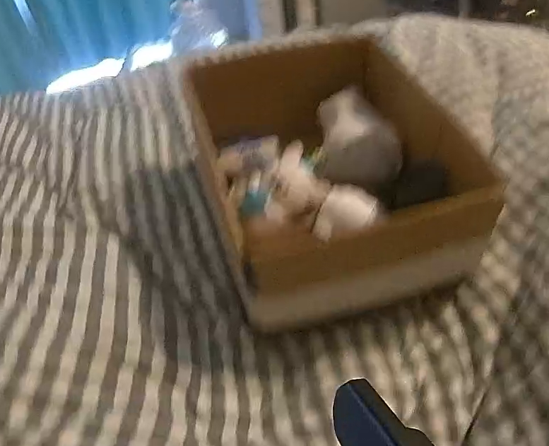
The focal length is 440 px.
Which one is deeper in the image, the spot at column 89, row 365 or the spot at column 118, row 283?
The spot at column 118, row 283 is the farther one.

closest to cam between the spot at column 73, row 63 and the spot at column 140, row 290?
The spot at column 140, row 290 is closer to the camera.

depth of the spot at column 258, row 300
Roughly 10.5 in from the viewpoint.

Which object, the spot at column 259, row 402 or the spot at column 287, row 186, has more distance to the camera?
The spot at column 287, row 186 is deeper.

